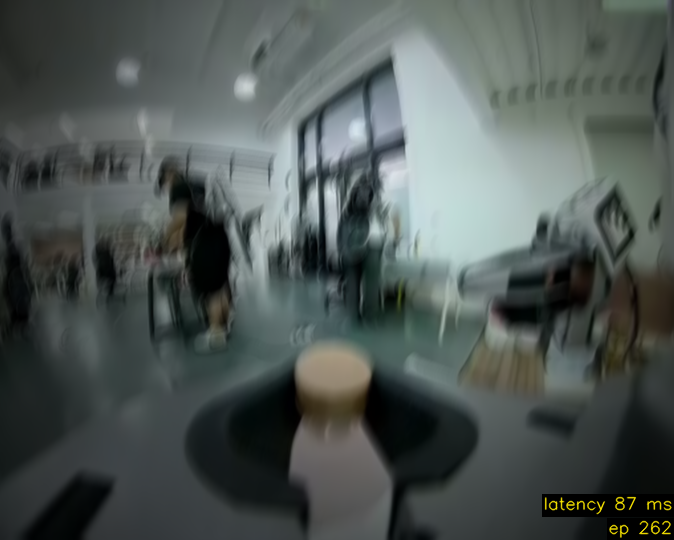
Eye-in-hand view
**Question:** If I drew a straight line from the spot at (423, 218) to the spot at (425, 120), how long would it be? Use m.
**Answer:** 1.57 m

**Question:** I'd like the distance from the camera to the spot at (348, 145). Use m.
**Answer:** 4.17 m

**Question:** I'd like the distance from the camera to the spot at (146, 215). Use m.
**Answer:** 4.83 m

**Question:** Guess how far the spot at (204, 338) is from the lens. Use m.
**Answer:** 1.62 m

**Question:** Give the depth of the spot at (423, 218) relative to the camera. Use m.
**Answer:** 2.88 m

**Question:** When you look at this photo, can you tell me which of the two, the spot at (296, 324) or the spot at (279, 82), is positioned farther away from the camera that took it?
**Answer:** The spot at (279, 82)

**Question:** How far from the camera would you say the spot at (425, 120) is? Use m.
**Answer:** 2.52 m

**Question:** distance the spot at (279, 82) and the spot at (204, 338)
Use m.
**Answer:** 6.46 m

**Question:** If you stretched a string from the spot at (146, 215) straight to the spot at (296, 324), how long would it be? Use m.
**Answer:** 6.68 m

